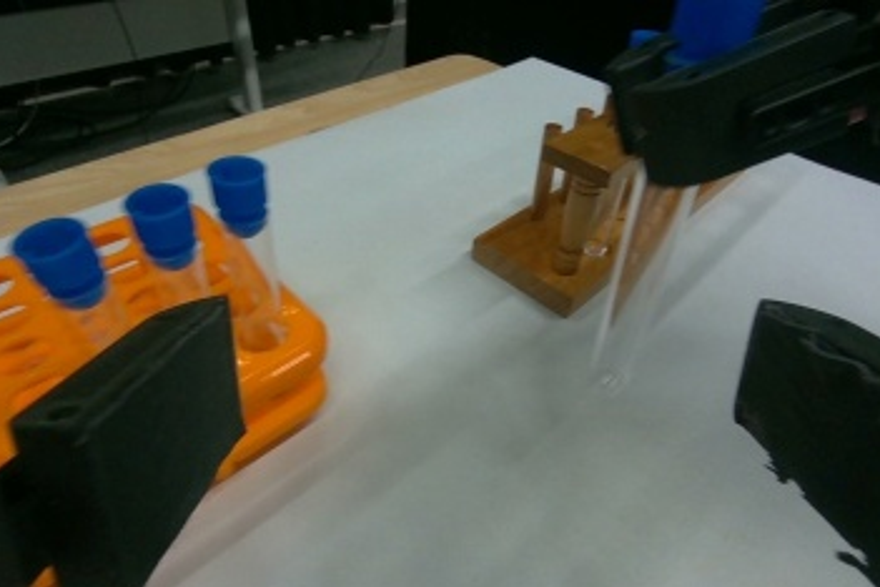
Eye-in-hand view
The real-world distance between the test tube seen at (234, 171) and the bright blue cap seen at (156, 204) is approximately 2.2 centimetres.
